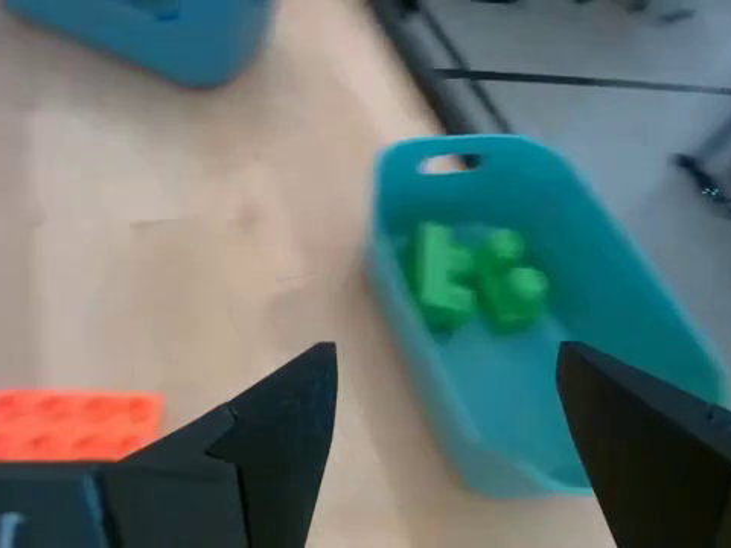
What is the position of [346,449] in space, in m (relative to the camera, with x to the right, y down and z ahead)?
(-0.009, 0.089, 0.250)

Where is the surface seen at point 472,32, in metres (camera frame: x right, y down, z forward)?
(0.515, -1.154, 2.319)

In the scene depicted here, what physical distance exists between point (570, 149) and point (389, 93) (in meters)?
1.772

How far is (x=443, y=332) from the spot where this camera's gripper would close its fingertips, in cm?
19.7

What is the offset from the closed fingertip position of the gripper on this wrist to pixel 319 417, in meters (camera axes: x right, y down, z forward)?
(-0.026, 0.007, -0.020)

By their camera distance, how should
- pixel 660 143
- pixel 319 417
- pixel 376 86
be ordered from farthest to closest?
1. pixel 660 143
2. pixel 376 86
3. pixel 319 417

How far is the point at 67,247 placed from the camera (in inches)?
10.80

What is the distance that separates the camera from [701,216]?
1.946 m

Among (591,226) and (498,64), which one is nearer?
(591,226)

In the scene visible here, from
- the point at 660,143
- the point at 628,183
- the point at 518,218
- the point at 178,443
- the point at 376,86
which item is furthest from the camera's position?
the point at 660,143

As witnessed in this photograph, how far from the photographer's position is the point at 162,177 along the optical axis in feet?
1.040

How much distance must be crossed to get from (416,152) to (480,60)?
215.6 cm

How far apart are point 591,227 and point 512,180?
0.061 metres

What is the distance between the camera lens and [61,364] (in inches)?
9.45

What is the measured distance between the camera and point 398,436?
0.856 ft

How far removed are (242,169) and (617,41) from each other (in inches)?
122.60

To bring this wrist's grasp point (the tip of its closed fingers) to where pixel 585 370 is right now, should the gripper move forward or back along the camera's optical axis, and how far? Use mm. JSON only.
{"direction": "back", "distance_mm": 19}

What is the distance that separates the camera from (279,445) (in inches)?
2.76

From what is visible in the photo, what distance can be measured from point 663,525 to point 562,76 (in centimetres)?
261.0

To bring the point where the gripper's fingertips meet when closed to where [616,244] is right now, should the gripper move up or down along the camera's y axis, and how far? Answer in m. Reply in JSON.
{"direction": "up", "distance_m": 0.037}

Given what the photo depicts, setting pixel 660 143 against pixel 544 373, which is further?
pixel 660 143

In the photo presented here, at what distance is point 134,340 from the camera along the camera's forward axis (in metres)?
0.255

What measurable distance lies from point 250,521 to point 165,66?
360 millimetres

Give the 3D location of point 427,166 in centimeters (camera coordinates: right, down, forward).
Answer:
(3.9, -6.7, 30.7)

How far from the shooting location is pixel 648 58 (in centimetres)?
271.3

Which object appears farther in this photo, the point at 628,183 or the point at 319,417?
the point at 628,183

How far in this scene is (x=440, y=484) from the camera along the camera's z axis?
0.252 metres
